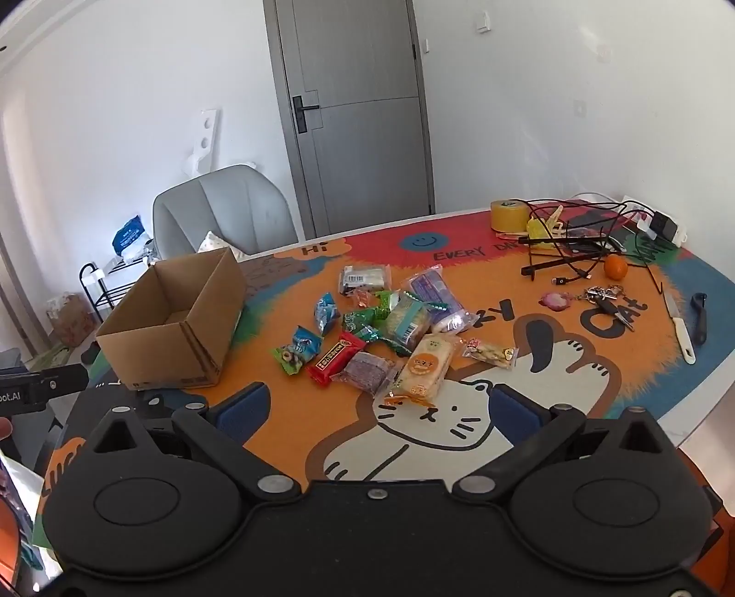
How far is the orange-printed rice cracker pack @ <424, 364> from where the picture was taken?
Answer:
34.2 centimeters.
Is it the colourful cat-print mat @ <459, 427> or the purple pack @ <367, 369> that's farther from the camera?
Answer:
The purple pack.
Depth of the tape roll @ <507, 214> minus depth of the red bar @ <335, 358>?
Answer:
25.4 centimeters.
